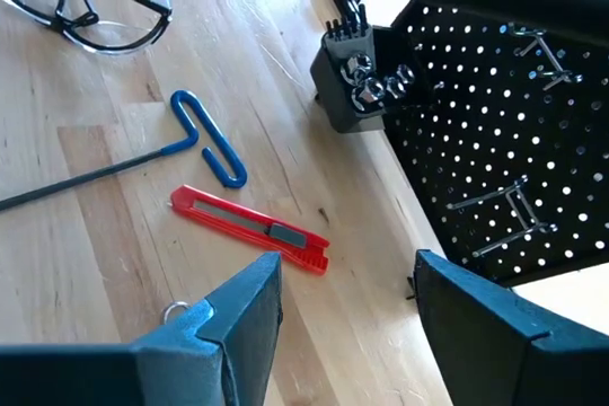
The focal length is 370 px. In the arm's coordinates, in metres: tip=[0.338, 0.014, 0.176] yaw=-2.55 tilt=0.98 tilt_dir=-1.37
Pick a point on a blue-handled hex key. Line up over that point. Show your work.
Blue-handled hex key: pixel (121, 166)
Spot straight below the gripper: (195, 346)
Gap right in the picture ~ -0.079 m
Gap up in the picture ~ 0.124 m
Picture right, in the arm's axes = (cos(yaw), sin(yaw)) = (cos(-2.55), sin(-2.55)) = (-0.830, -0.558)
Picture up, in the arm's axes = (-sin(yaw), cos(yaw)) = (0.558, -0.830)
Move = gap right * picture right + gap up * picture up = -0.079 * (-0.830, -0.558) + 0.124 * (0.558, -0.830) = (0.135, -0.059) m
Target = tip + move = (0.338, 0.014) + (0.135, -0.059) = (0.473, -0.045) m
Length of the move = sqrt(0.135**2 + (-0.059)**2) = 0.147 m
Lined up to begin with (within 0.02 m)? 0.147 >= 0.02, so no
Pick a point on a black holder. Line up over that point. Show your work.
Black holder: pixel (336, 95)
Spot straight below the gripper: (195, 346)
Gap right in the picture ~ 0.080 m
Gap up in the picture ~ 0.227 m
Picture right, in the arm's axes = (cos(yaw), sin(yaw)) = (cos(-2.55), sin(-2.55)) = (-0.830, -0.558)
Picture up, in the arm's axes = (-sin(yaw), cos(yaw)) = (0.558, -0.830)
Move = gap right * picture right + gap up * picture up = 0.080 * (-0.830, -0.558) + 0.227 * (0.558, -0.830) = (0.060, -0.233) m
Target = tip + move = (0.338, 0.014) + (0.060, -0.233) = (0.398, -0.219) m
Length of the move = sqrt(0.060**2 + (-0.233)**2) = 0.241 m
Lined up to begin with (within 0.02 m)? 0.241 >= 0.02, so no
